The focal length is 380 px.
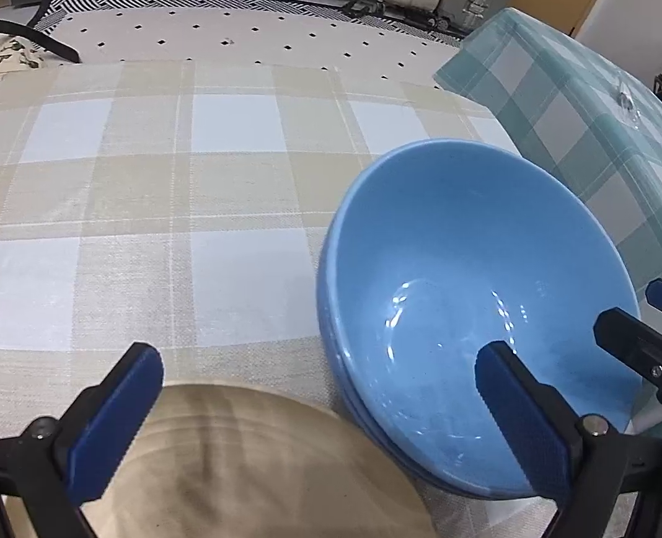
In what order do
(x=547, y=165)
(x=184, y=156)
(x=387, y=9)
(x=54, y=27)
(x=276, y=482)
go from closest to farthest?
(x=276, y=482), (x=184, y=156), (x=547, y=165), (x=54, y=27), (x=387, y=9)

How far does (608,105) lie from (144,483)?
0.622 metres

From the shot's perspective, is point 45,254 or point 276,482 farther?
point 45,254

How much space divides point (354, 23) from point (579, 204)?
54.18 inches

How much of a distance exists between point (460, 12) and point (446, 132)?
4.951ft

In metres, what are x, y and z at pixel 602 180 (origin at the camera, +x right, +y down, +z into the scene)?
(0.336, -0.100, 0.373)

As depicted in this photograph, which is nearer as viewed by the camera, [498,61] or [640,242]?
[640,242]

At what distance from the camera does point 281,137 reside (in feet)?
0.959

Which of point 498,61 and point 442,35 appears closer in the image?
point 498,61

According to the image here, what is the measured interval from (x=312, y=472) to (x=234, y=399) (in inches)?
2.04

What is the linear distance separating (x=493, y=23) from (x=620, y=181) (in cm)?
35.1

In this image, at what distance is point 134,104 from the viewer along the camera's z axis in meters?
0.271

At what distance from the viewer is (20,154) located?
21.7 cm

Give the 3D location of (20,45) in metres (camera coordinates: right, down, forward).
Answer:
(-0.815, -0.558, 0.607)

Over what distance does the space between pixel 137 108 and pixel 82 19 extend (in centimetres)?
112.4

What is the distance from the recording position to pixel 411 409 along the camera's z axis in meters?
0.180

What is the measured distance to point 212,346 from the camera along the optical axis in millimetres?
200

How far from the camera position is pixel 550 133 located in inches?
17.53

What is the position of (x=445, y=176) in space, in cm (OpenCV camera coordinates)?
(6.0, -4.7, 18.7)

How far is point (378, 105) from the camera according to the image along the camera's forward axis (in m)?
0.350

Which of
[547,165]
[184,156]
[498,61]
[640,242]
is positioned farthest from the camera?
[498,61]

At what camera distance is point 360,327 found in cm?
17.7

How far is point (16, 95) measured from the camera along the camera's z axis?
241 millimetres
